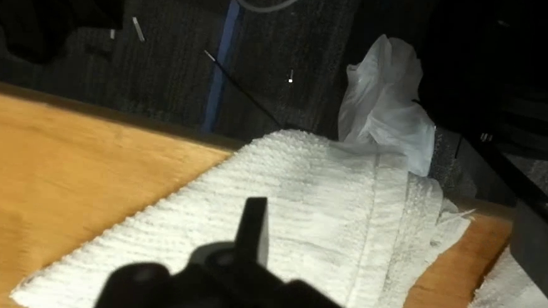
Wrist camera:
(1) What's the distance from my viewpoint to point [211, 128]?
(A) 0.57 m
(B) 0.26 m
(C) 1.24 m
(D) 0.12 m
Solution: C
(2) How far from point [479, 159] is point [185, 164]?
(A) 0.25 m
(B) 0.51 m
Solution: B
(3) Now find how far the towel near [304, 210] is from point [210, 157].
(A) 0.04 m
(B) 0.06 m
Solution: B
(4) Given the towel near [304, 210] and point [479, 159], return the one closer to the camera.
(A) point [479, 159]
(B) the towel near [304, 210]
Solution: B
